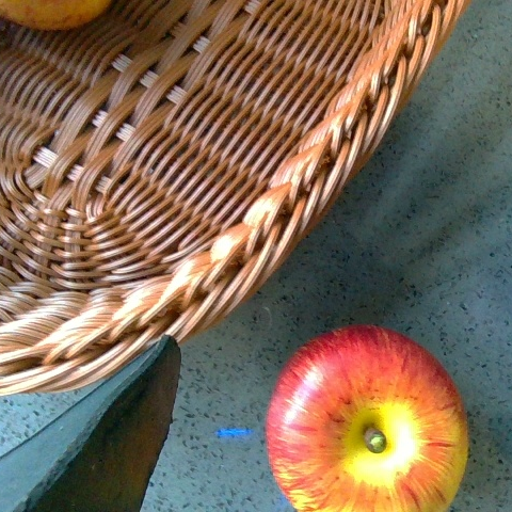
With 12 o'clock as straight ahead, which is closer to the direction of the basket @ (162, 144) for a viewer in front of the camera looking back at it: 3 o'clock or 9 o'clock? 3 o'clock
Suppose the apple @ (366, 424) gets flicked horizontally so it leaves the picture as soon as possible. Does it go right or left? right
